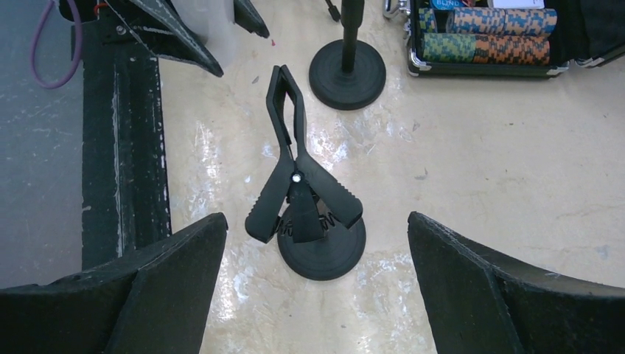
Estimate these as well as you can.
The fingertips would draw level with the black clip at (300,182) after a forward move of 1.2 centimetres.
Moving straight along its axis, the tool tip reaches the level of the small round-base stand at (322,259) after 11.3 centimetres.
The lateral move that lines the hand up with the small round-base stand at (322,259) is 0.7 centimetres to the right.
Taken left-right from the claw, the black clip at (300,182) is located 0.6 centimetres to the left.
